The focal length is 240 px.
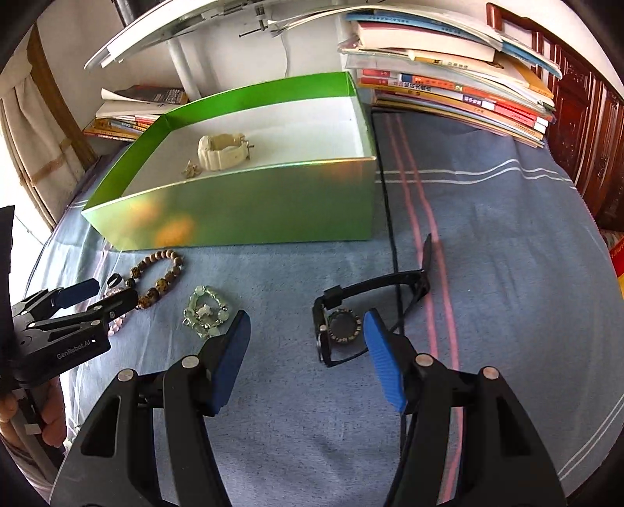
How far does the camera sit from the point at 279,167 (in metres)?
0.124

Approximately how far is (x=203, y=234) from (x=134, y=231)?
0.260ft

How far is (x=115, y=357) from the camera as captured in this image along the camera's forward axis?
149 millimetres

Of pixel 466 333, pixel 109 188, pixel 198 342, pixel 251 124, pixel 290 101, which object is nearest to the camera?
pixel 466 333

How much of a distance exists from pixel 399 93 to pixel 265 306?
32.9 cm

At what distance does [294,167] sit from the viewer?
0.124 m

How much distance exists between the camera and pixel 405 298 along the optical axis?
0.146m

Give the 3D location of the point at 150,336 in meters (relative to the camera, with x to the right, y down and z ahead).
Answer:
(-0.129, 0.068, 0.158)

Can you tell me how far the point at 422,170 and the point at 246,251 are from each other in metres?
0.183

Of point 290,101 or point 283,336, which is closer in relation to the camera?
point 283,336

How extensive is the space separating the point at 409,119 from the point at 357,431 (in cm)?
32.7

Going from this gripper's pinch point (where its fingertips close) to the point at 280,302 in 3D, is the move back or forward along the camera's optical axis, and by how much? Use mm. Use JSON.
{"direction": "forward", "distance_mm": 32}

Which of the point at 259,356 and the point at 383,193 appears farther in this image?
the point at 383,193

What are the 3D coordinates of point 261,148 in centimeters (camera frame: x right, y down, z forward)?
(-5.8, -12.9, 27.3)

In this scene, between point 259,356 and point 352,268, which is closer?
point 259,356

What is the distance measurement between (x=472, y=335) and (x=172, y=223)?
23.4 cm

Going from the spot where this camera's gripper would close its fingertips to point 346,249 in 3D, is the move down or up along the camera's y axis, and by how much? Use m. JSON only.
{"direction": "up", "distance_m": 0.039}

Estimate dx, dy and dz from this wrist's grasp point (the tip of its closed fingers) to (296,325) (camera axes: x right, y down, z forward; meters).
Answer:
(-0.008, 0.010, 0.020)

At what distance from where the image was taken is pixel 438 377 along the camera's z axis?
6.4cm

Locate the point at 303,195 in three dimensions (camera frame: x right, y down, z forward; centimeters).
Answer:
(-0.3, -3.5, 14.1)

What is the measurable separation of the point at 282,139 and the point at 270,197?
0.566 feet

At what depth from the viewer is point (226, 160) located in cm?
24.0

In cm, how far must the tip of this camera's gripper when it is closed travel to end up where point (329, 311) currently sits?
2.5

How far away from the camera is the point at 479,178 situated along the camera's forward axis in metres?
0.190

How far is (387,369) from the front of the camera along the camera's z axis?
0.080 metres

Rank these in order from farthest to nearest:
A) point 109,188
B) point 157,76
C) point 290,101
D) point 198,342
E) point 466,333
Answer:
1. point 157,76
2. point 290,101
3. point 109,188
4. point 198,342
5. point 466,333

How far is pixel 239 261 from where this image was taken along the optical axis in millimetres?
185
